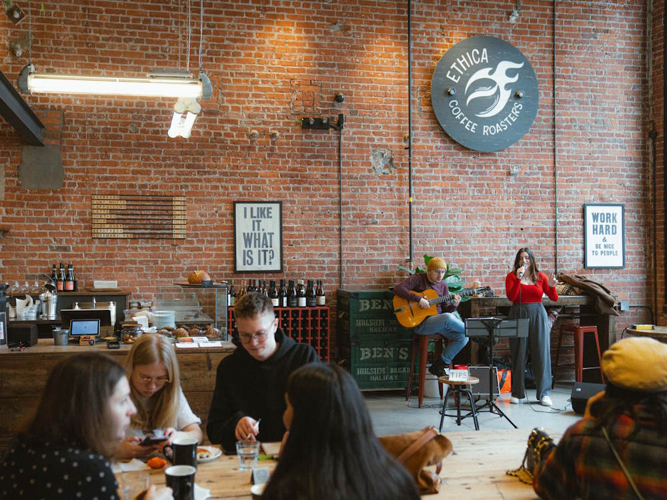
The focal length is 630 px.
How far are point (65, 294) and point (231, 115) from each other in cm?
284

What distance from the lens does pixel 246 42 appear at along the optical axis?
25.3ft

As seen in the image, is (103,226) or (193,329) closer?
(193,329)

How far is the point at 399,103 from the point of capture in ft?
26.6

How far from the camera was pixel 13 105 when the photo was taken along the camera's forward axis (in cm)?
584

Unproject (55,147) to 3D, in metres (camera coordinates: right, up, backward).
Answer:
(-3.20, 1.18, -7.23)

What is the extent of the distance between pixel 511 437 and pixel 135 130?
19.8 ft

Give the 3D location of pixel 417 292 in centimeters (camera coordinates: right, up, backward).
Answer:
(96, -49, -725)

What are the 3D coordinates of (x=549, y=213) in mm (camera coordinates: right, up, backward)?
(2918, 499, -8484)

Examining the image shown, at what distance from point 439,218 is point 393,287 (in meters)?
1.31

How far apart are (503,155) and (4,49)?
6.22 m

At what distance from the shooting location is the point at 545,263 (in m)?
8.45

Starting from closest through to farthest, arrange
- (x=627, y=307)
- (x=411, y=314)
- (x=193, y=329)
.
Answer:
(x=193, y=329), (x=411, y=314), (x=627, y=307)

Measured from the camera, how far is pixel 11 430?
4406 mm

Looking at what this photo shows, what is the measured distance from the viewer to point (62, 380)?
171 centimetres

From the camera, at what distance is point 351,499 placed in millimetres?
1405

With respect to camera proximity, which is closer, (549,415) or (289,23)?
(549,415)

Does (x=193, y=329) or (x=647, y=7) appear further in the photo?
(x=647, y=7)

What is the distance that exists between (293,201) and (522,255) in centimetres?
281

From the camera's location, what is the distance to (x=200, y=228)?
7.57 metres

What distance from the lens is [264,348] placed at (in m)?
2.90

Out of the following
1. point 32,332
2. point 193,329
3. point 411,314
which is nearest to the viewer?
point 32,332

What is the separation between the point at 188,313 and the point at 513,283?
11.8ft
